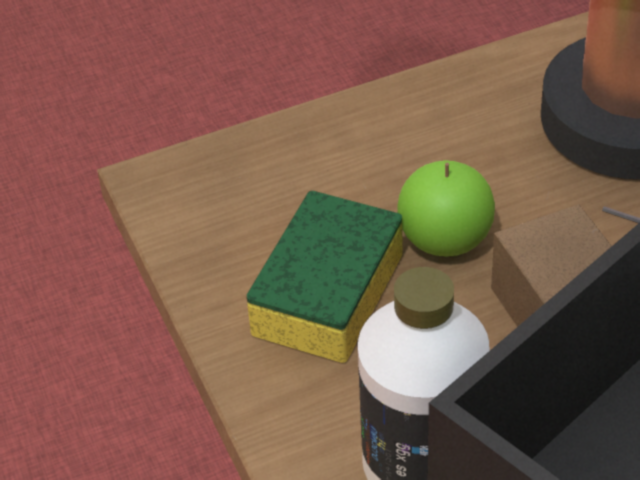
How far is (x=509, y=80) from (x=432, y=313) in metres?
0.38

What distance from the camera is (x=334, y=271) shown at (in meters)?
0.91

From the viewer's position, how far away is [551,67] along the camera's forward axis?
103.3cm

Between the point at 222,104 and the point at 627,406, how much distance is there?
1.42 m

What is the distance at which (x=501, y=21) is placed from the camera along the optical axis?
2330 mm

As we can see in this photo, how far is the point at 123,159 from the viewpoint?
7.059 ft

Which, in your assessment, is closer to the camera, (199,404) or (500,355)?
(500,355)

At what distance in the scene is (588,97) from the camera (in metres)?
1.01

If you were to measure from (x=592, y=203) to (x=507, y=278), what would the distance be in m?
0.11

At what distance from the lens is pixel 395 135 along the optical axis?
41.11 inches

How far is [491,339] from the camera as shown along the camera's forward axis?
0.92 m

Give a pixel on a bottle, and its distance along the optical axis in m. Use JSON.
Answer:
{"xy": [411, 370], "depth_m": 0.760}

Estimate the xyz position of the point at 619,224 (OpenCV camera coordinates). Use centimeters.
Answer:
(19.3, -1.0, 97.6)

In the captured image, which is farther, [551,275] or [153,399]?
[153,399]

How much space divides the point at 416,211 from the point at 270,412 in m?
0.15

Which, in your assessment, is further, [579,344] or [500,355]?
[579,344]

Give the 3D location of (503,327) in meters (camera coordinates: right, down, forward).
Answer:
(0.111, 0.053, 0.921)

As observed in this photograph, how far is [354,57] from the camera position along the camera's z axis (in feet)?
7.50
